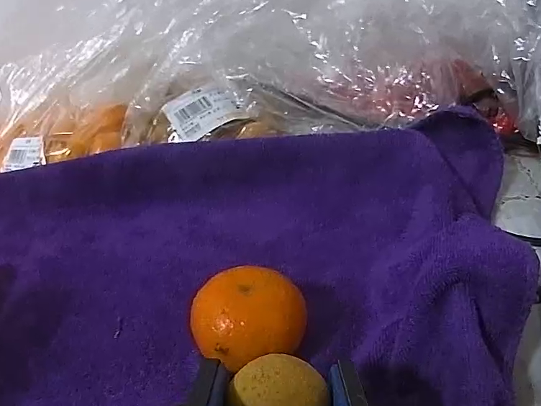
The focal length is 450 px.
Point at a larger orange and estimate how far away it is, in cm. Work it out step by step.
Location: (247, 314)
Endpoints: (192, 333), (303, 297)
Span in pixels = √((303 - 192)² + (333 - 297)²) = 117 px
Real span ≈ 4.1 cm
Depth = focal length · real span / span in pixels = 450 · 4.1 / 117 = 15.8 cm
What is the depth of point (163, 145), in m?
0.24
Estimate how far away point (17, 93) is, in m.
0.32
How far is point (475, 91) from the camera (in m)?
0.22
